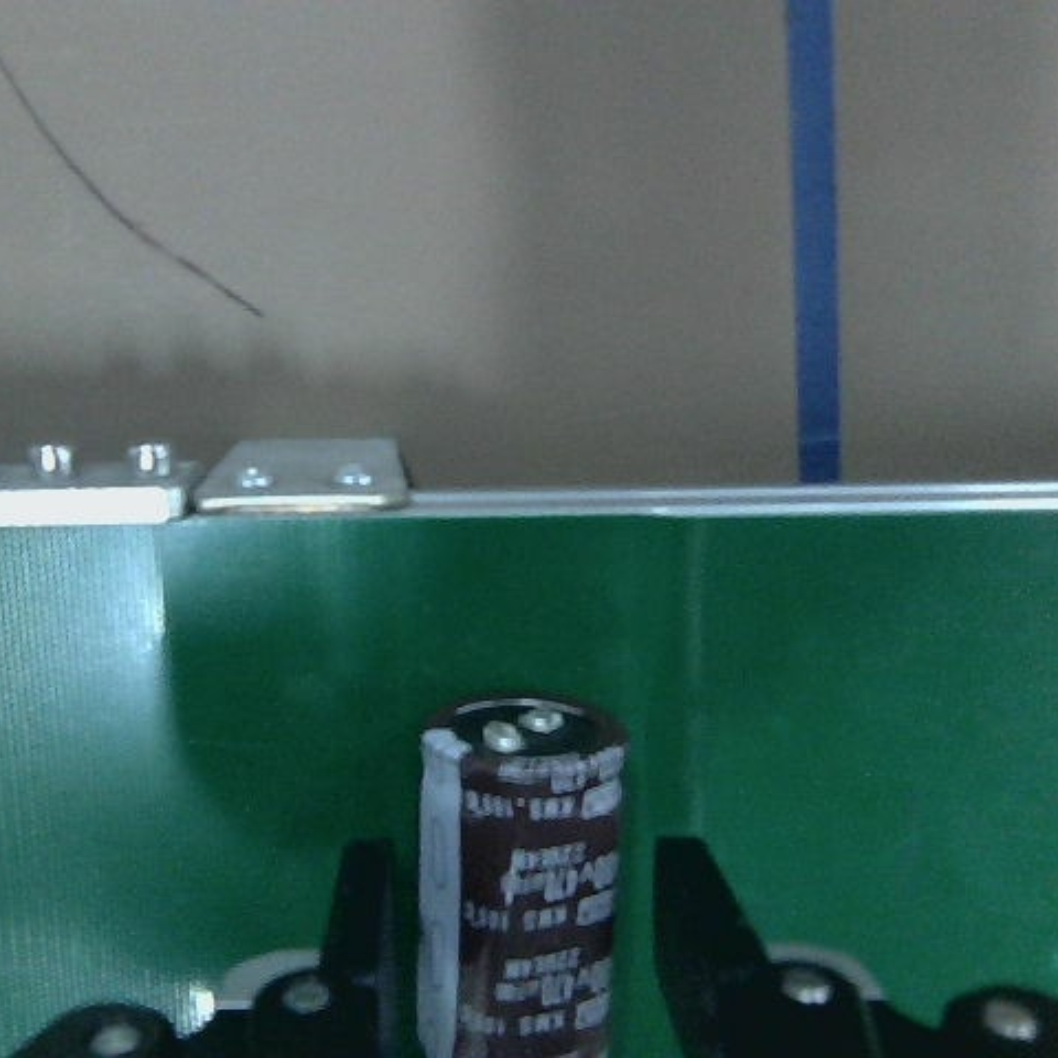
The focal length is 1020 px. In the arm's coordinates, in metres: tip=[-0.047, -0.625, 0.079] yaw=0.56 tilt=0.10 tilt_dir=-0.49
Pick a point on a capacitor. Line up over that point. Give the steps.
Capacitor: pixel (521, 772)
Where the gripper would land: (521, 898)
Error right in the picture ~ -0.002 m
Error up in the picture ~ 0.031 m
Picture right, in the arm's axes = (cos(yaw), sin(yaw)) = (cos(0.56), sin(0.56)) = (0.847, 0.531)
Picture up, in the arm's axes = (-sin(yaw), cos(yaw)) = (-0.531, 0.847)
Move = error right * picture right + error up * picture up = -0.002 * (0.847, 0.531) + 0.031 * (-0.531, 0.847) = (-0.018, 0.025) m
Goal = tip + move = (-0.047, -0.625) + (-0.018, 0.025) = (-0.065, -0.600) m
Length of the move = sqrt((-0.018)**2 + 0.025**2) = 0.031 m
Lined up before moving (within 0.02 m)? 0.031 >= 0.02, so no
